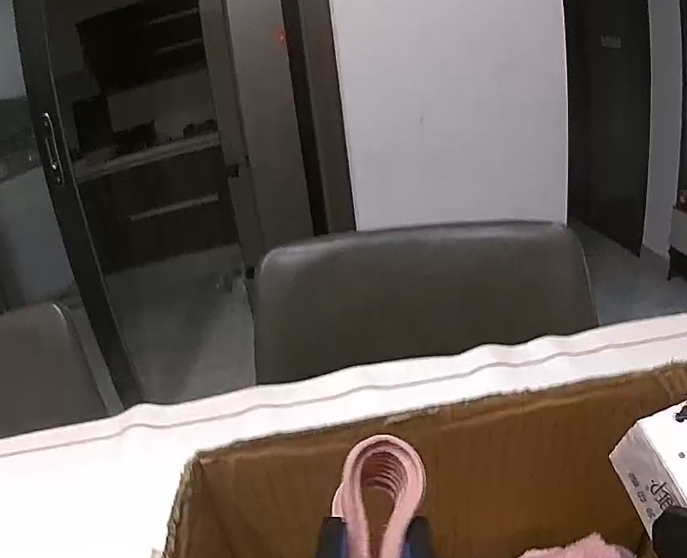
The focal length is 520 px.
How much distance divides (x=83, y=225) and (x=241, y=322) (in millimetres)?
1056

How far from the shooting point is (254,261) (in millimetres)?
1562

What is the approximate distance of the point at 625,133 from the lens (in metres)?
2.550

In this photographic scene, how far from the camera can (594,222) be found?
303.7 centimetres

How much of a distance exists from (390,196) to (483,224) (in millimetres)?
740

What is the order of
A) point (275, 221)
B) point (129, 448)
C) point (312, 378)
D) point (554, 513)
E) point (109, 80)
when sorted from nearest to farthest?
point (554, 513)
point (129, 448)
point (312, 378)
point (275, 221)
point (109, 80)

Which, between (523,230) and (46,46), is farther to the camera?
(46,46)

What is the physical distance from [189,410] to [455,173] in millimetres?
986

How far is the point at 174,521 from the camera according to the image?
150 millimetres

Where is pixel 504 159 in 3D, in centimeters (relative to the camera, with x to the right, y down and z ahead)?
(40.2, -32.3, 126.5)

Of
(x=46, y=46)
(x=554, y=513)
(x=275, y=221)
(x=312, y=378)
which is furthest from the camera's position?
(x=275, y=221)

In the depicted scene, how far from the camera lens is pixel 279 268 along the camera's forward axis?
53.7 cm

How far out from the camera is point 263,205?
1464 mm

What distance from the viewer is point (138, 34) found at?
2.886 meters

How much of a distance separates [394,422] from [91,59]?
354.6cm

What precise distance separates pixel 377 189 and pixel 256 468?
1127 millimetres

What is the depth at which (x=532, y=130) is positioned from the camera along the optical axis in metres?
1.239

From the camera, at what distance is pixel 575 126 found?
3.089 m

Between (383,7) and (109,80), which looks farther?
(109,80)

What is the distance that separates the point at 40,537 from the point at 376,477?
364 millimetres

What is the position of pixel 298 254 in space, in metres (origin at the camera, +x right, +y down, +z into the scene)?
(-0.047, -0.026, 0.540)

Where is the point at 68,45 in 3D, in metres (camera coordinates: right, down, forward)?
(-1.774, -1.638, 2.812)
